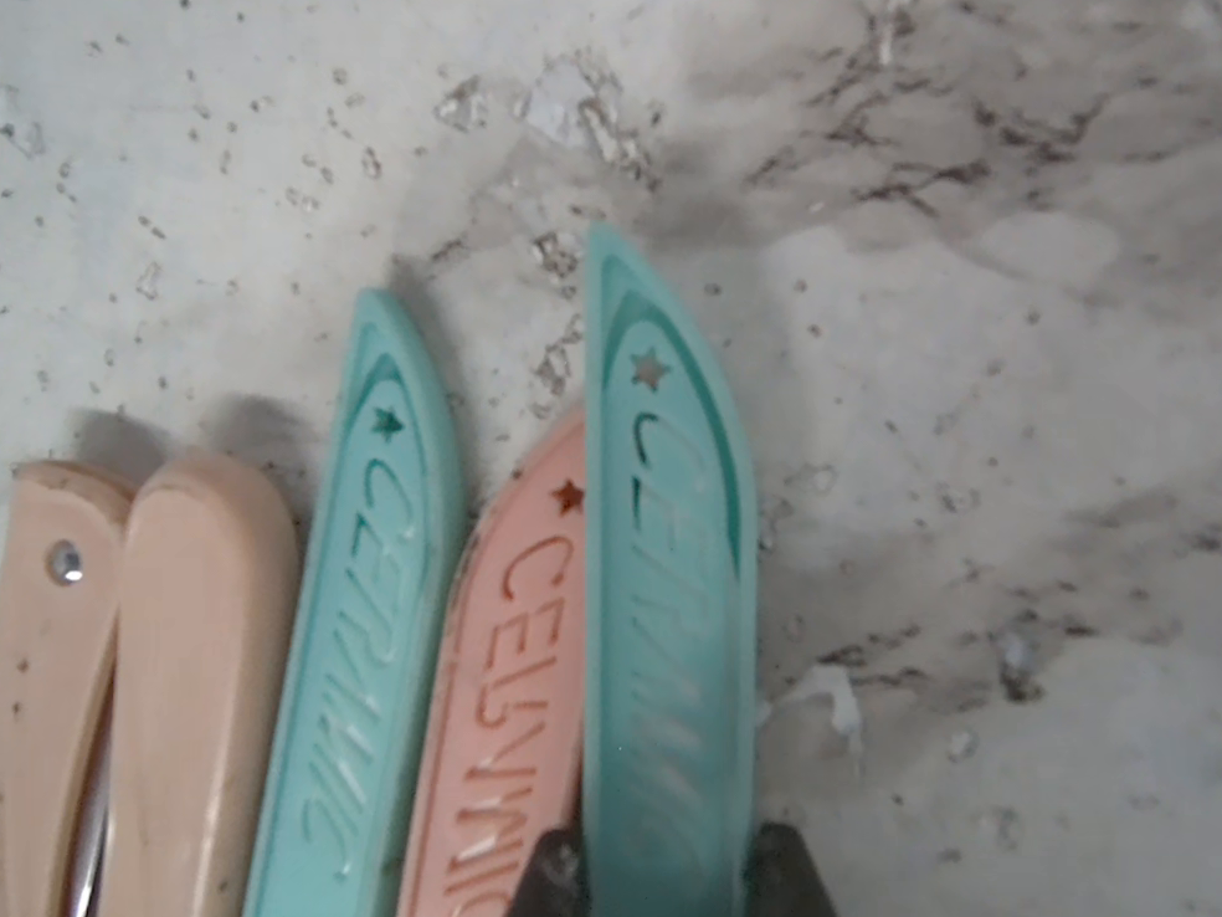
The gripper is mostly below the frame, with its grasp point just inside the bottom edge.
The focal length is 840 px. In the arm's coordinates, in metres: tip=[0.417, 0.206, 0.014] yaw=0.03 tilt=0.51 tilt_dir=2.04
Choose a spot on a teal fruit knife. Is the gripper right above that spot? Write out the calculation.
Teal fruit knife: pixel (666, 630)
Where the gripper would land: (650, 880)
Offset right in the picture ≈ 0.003 m
Offset up in the picture ≈ 0.028 m
Picture right, in the arm's axes = (cos(yaw), sin(yaw)) = (cos(0.03), sin(0.03)) = (1.000, 0.030)
Picture up, in the arm's axes = (-sin(yaw), cos(yaw)) = (-0.030, 1.000)
Move = offset right * picture right + offset up * picture up = 0.003 * (1.000, 0.030) + 0.028 * (-0.030, 1.000) = (0.002, 0.028) m
New position = tip + move = (0.417, 0.206) + (0.002, 0.028) = (0.419, 0.234) m
Distance to move = sqrt(0.002^2 + 0.028^2) = 0.028 m
Lined up (within 0.02 m)? 0.028 >= 0.02, so no
